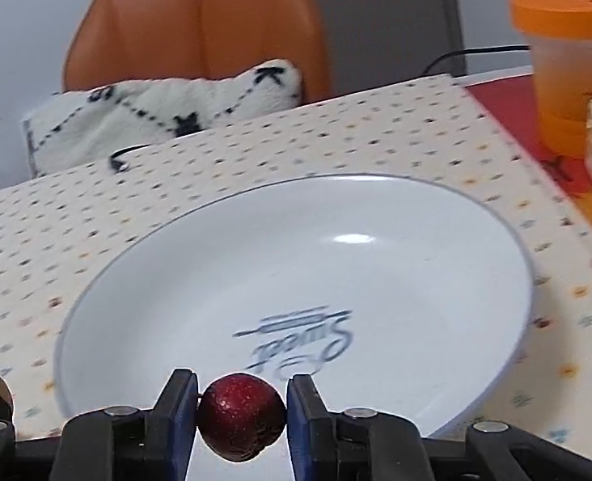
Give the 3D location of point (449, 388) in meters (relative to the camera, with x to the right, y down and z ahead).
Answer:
(0.058, 0.055, 0.219)

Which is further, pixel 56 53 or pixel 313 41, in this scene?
pixel 56 53

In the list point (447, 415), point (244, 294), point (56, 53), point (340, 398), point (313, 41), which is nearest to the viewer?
point (447, 415)

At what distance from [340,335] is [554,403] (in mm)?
102

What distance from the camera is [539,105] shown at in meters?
0.395

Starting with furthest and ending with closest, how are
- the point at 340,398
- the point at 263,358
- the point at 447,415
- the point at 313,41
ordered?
the point at 313,41 → the point at 263,358 → the point at 340,398 → the point at 447,415

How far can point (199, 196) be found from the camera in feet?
1.457

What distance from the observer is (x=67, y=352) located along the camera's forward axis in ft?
0.813

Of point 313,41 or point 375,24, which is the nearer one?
point 313,41

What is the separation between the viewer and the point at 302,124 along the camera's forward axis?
52.5 cm

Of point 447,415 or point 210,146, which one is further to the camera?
point 210,146

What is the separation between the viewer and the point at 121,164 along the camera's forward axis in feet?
1.743

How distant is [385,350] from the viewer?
0.258 meters

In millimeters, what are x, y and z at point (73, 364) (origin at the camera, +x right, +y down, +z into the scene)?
(-95, 53, 243)

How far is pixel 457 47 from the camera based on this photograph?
174.6 centimetres

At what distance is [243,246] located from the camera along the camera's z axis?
329mm

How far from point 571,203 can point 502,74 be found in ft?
0.815

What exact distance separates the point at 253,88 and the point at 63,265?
19.93 inches

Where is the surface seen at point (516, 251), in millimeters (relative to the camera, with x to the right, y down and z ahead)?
(92, 4, 242)

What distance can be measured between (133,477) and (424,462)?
4.6 cm

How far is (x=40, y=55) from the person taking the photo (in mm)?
1618

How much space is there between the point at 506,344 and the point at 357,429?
4.74 inches

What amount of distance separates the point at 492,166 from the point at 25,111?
1.650 m
